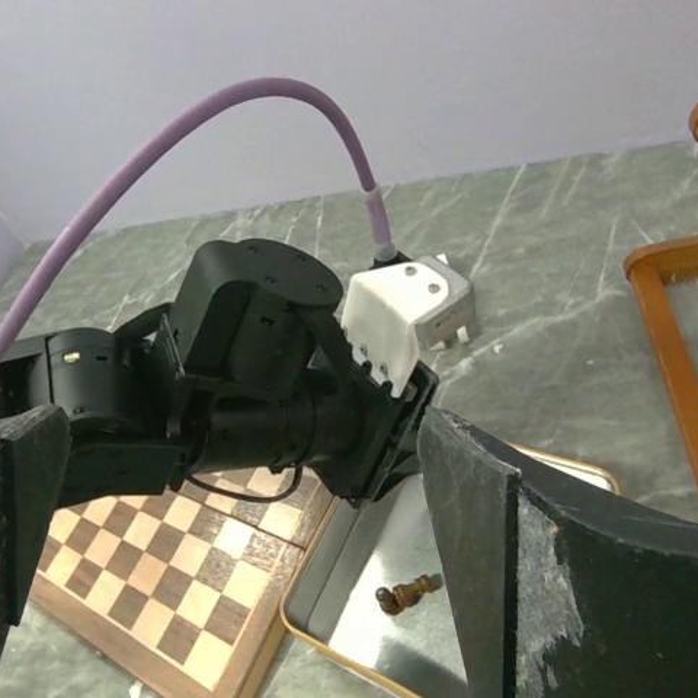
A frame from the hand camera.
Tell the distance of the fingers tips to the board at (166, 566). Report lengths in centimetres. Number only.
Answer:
43.5
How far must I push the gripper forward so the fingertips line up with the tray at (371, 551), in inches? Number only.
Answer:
4.6
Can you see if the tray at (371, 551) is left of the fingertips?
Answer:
No
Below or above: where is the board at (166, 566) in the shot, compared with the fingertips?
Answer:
Below
